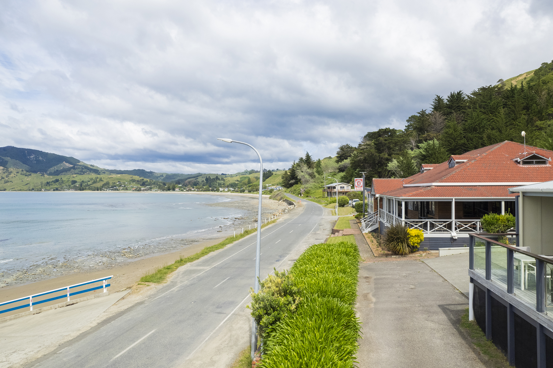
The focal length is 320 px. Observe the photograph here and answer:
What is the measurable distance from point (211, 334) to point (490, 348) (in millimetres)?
9440

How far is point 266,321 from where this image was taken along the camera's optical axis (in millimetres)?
9091

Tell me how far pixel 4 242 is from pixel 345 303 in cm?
5462

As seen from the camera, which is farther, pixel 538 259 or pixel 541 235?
pixel 541 235

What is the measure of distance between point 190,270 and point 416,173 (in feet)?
118

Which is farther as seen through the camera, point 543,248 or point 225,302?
point 225,302

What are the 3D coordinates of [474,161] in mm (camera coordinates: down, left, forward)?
(-1696, -15354, 24601)

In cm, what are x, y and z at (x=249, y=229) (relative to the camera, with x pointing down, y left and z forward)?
(662, 388, 4782)

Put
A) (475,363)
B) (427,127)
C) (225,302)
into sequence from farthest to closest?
(427,127) > (225,302) > (475,363)

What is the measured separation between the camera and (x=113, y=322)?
49.7ft

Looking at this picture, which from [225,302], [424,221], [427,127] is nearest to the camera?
[225,302]

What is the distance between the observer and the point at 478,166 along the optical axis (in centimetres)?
2400

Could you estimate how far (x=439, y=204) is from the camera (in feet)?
76.9

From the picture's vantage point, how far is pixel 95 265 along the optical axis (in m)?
32.8

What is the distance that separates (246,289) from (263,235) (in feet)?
67.4

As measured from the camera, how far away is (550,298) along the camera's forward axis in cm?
597

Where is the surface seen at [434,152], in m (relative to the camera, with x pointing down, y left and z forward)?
(-5.10, -25.90, 52.22)

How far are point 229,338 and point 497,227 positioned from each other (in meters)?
16.0

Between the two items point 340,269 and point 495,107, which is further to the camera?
point 495,107

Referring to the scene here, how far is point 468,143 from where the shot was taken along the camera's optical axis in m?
50.3

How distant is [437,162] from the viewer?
5109cm

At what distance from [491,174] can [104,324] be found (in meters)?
25.7

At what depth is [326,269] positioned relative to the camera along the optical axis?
42.6ft
